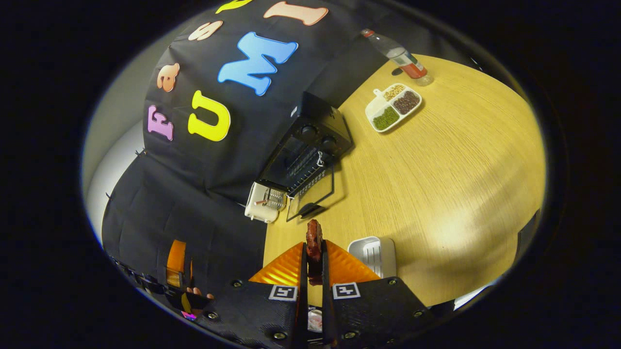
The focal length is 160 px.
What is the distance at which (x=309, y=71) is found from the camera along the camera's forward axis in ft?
1.628

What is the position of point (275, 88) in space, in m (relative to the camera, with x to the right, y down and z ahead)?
(-0.158, -0.444, 0.572)

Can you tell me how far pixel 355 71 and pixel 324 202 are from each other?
58.1cm

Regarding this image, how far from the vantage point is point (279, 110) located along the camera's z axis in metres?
0.656

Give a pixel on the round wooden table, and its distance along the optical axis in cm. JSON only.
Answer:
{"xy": [437, 160], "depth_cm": 19.1}

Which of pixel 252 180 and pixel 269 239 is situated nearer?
pixel 269 239

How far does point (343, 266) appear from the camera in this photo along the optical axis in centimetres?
9.0

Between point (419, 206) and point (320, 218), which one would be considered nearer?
point (419, 206)

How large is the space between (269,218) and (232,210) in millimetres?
684

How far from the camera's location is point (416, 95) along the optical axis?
0.241 metres

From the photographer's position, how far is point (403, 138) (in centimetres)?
27.0

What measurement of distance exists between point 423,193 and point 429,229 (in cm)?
6.6

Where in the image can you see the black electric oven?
(311, 145)

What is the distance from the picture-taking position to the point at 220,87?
0.542 m

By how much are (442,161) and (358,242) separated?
0.678 ft

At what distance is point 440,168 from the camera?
0.183 m

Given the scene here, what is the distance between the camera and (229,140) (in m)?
0.780

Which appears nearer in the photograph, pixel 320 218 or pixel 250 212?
pixel 320 218

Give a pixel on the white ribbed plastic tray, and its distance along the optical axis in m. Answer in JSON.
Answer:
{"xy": [376, 250], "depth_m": 0.220}

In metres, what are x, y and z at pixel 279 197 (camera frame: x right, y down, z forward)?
(-0.151, 0.101, 0.708)
